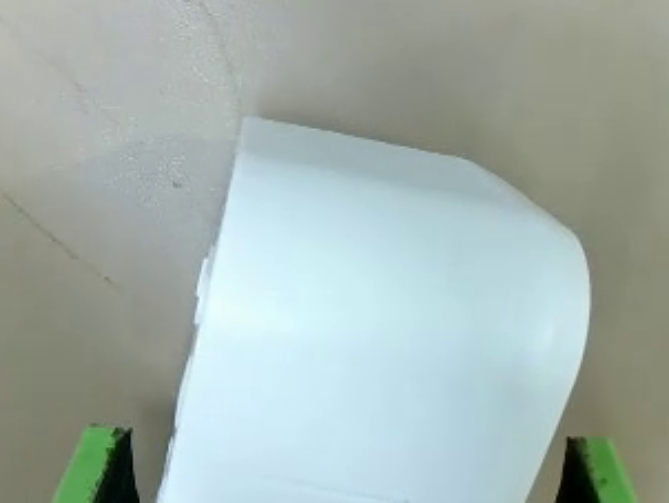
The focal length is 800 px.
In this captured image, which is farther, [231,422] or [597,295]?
[597,295]

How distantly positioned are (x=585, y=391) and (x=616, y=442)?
0.055ft

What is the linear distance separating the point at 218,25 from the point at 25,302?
0.071 meters

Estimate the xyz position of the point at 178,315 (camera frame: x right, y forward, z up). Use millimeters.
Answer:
(-32, 164, -13)

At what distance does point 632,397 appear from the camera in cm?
17.1

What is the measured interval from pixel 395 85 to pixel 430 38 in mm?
11

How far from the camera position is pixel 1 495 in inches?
6.94

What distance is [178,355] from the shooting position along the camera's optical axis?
16.6 centimetres

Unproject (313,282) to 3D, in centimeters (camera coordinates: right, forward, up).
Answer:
(-0.2, 8.4, -0.3)

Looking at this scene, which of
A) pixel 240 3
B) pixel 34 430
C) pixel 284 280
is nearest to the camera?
pixel 284 280

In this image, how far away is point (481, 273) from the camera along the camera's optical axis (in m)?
0.086

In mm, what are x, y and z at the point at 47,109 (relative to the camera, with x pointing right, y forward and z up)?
(-57, 151, 28)

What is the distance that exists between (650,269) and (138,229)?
0.107 meters

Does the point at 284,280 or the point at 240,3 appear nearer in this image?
the point at 284,280

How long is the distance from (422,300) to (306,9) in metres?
0.082

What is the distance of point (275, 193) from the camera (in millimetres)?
89

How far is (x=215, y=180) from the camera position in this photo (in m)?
0.156

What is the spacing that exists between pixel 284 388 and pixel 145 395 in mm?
92

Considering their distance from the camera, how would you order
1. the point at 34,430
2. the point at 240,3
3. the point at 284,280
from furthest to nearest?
the point at 34,430, the point at 240,3, the point at 284,280

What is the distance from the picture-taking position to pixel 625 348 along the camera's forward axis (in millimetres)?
167

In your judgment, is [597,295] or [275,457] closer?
[275,457]

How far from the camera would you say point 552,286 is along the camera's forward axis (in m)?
0.087

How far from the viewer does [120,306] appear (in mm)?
163
